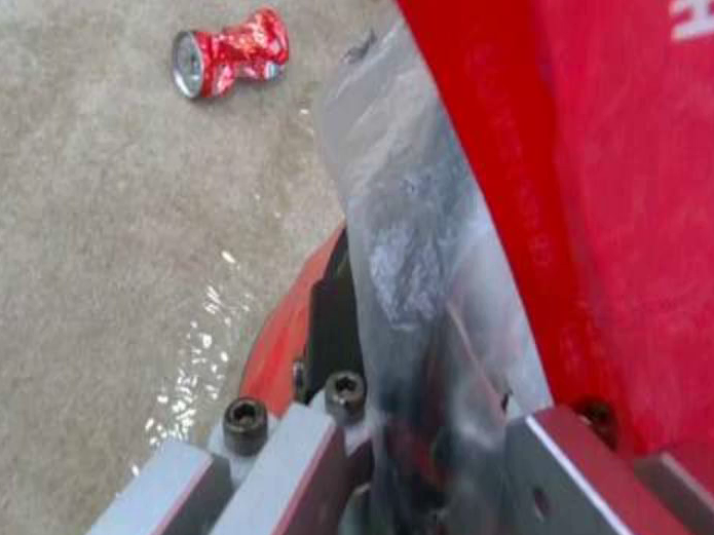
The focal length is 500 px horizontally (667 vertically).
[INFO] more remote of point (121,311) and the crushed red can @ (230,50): The crushed red can @ (230,50).
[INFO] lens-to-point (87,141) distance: 0.480 metres.
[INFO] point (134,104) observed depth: 0.524 metres.
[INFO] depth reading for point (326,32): 0.712 metres.
